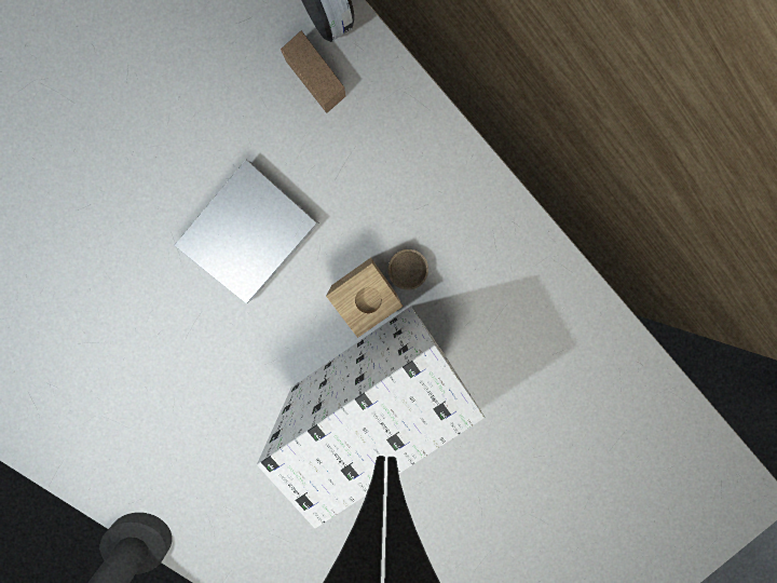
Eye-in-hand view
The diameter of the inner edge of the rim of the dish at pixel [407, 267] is 5 cm.
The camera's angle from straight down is 12°.
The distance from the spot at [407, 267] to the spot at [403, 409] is 20 cm.
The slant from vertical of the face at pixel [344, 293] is 89°.
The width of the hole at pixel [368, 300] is 3 cm.
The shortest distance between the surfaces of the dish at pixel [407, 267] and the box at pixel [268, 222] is 10 cm.
